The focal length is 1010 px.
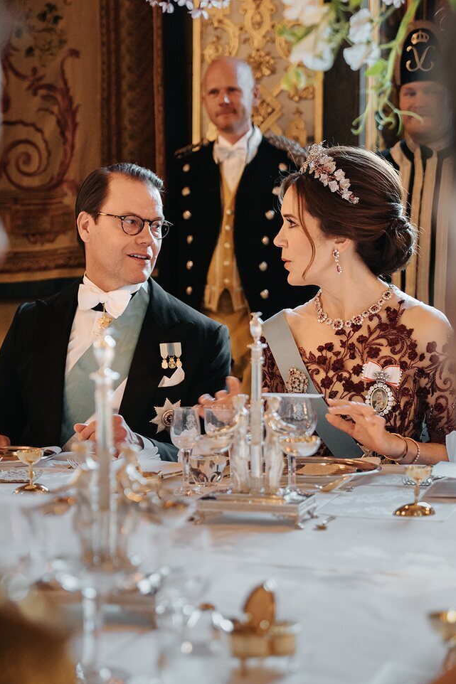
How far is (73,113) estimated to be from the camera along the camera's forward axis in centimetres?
593

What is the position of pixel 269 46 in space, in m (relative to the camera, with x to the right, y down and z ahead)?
(0.22, -1.56, 5.46)

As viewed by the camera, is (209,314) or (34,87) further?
(34,87)

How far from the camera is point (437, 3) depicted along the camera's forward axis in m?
4.77

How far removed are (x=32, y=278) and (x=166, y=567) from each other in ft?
16.4

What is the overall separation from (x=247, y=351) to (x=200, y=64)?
5.48 feet

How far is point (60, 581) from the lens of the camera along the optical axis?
3.87 ft

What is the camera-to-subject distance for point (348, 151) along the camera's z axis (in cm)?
313

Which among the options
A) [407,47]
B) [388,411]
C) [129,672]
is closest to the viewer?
[129,672]

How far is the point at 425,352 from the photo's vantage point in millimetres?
2965

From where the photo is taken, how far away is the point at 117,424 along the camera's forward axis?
228cm

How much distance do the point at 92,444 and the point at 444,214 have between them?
328cm

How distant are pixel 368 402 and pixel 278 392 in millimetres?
291

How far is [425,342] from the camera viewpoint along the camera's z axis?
297cm

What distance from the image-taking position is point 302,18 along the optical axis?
1.20 metres

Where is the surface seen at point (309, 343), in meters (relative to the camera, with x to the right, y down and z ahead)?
(0.25, 0.01, 3.11)

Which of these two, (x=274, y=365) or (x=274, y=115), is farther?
(x=274, y=115)

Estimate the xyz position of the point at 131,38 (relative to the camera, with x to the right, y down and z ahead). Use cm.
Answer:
(-53, -168, 572)

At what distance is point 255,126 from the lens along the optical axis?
5069 mm

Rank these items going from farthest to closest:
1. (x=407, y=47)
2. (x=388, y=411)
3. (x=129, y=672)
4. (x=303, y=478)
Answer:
1. (x=407, y=47)
2. (x=388, y=411)
3. (x=303, y=478)
4. (x=129, y=672)

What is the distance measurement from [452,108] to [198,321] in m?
2.74

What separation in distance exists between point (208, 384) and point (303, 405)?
135cm
